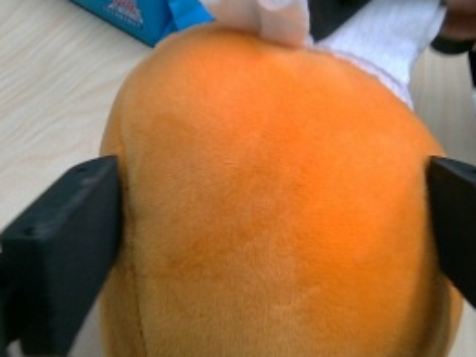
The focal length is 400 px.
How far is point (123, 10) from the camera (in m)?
0.280
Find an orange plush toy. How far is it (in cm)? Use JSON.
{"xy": [275, 275], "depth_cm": 7.5}
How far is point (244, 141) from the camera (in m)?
0.081
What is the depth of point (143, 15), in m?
0.273
